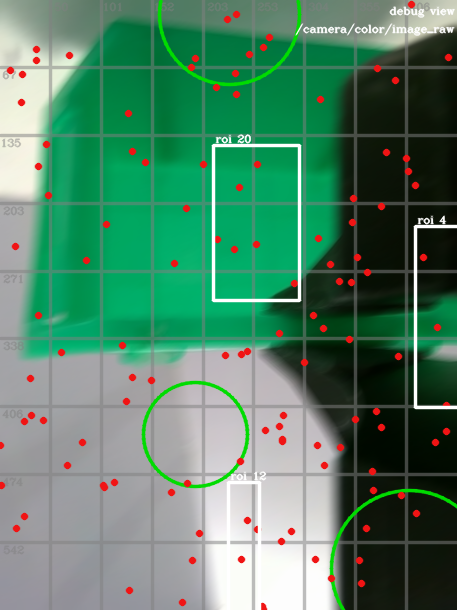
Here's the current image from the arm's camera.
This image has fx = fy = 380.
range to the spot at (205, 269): 20.6 cm.
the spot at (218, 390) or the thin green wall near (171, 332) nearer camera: The thin green wall near (171, 332).
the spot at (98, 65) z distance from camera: 14.6 cm.
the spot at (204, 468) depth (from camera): 82.4 cm.
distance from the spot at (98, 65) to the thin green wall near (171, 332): 11.3 cm.
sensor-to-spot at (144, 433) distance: 68.9 cm.
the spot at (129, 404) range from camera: 65.5 cm.
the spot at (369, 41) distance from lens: 20.7 cm.
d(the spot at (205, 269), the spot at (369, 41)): 15.7 cm.
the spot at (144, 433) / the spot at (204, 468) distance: 20.7 cm.
